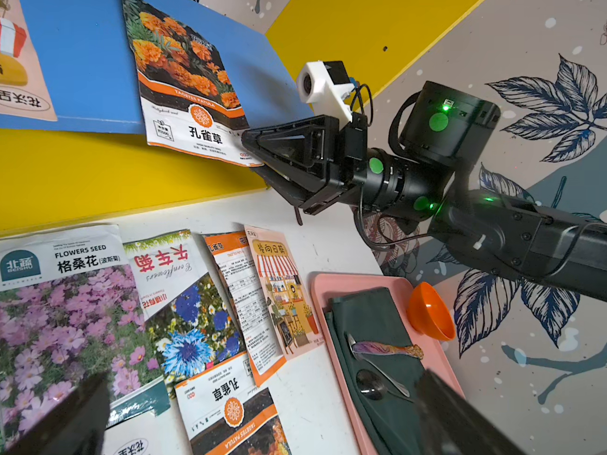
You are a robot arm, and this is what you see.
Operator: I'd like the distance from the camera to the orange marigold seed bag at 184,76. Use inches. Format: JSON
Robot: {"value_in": 10.9}
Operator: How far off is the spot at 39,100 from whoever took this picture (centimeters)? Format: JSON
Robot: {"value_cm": 16.0}
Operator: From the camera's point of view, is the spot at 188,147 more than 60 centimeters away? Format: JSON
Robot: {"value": false}
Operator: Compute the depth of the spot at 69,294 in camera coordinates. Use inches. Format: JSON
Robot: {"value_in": 9.8}
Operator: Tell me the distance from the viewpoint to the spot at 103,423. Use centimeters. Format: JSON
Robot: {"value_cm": 8.9}
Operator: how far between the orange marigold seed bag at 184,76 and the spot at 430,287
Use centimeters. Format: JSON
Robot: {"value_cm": 65.2}
